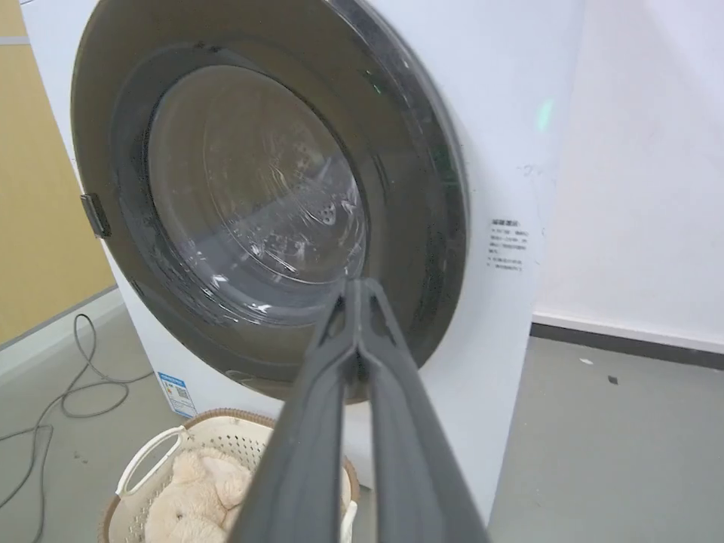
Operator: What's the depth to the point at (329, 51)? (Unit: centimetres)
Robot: Maybe 26.8 cm.
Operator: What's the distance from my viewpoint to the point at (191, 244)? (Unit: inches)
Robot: The depth is 20.4 in.
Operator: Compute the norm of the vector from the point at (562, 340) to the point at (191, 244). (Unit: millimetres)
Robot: Somewhere around 852 mm.
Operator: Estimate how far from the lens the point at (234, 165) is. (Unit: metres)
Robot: Roughly 0.447 m from the viewpoint.
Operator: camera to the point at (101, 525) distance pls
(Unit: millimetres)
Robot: That's 433 mm.
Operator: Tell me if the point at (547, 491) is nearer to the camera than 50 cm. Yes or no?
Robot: no
